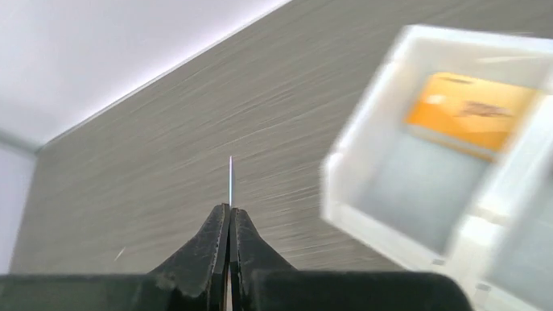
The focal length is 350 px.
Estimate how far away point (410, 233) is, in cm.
30.8
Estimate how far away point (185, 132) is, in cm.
56.2
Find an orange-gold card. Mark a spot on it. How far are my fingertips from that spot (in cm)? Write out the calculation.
Where the fingertips would meet: pixel (228, 215), depth ≈ 14.9 cm
Orange-gold card: pixel (468, 110), depth ≈ 28.6 cm
Ahead = object depth - fingertip depth = 28.6 - 14.9 = 13.7 cm
Right of the fingertips ≈ 19.7 cm
Down from the fingertips ≈ -7.1 cm
Straight-line distance = sqrt(ahead^2 + right^2 + down^2) = sqrt(13.7^2 + 19.7^2 + (-7.1)^2) = 25.0 cm
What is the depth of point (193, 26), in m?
0.58
